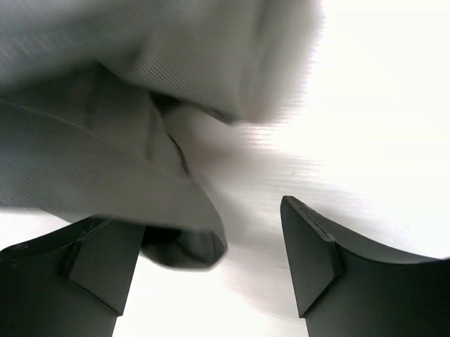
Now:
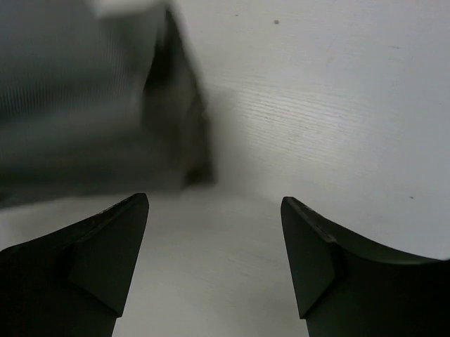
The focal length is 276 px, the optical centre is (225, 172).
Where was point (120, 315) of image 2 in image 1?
on the gripper
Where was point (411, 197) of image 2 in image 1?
out of view
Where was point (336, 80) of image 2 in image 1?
out of view
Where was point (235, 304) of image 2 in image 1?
[271, 305]
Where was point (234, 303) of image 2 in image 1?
[270, 304]
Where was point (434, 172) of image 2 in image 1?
out of view
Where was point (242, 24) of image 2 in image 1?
out of view
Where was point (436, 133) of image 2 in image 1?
out of view
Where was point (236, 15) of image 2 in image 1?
out of view
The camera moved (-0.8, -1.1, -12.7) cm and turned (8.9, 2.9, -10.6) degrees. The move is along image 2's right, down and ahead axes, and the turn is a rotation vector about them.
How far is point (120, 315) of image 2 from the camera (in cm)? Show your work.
Match in image 1: it moves with the camera, so can't triangulate
Depth by eye ≈ 11.0 cm
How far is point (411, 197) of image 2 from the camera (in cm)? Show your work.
Match in image 1: out of view, so can't triangulate
Depth by eye ≈ 30.2 cm
